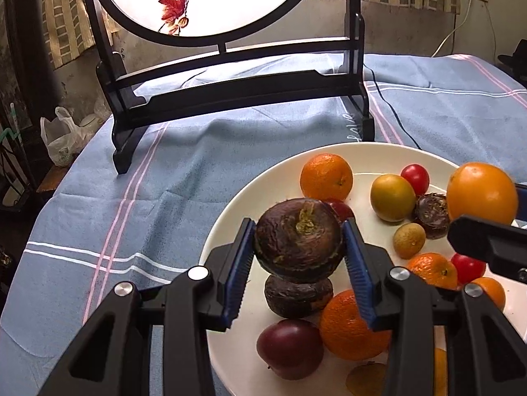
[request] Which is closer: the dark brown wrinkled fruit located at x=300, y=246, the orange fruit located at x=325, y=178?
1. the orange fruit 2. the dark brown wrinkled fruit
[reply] 2.
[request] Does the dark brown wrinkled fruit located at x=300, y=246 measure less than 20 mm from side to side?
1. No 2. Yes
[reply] 1.
